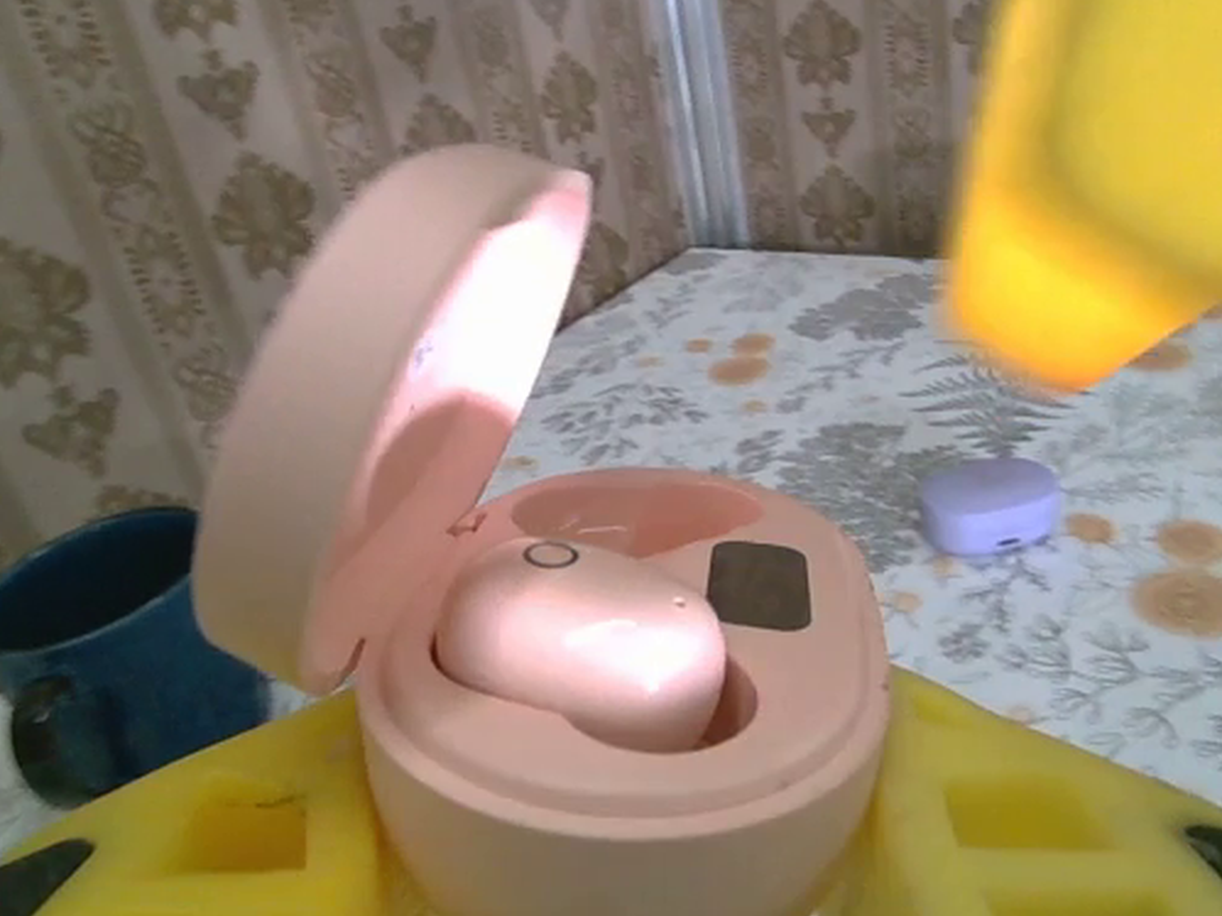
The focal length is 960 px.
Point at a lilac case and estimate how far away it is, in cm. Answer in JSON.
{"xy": [993, 505], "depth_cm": 40.1}
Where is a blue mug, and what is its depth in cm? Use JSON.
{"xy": [96, 635], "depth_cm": 32.3}
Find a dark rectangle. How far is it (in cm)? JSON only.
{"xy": [757, 586], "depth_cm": 7.8}
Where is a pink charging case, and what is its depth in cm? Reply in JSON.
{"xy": [611, 848], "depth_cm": 5.4}
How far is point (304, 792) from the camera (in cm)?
6.6
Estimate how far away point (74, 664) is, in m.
0.323
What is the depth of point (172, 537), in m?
0.396
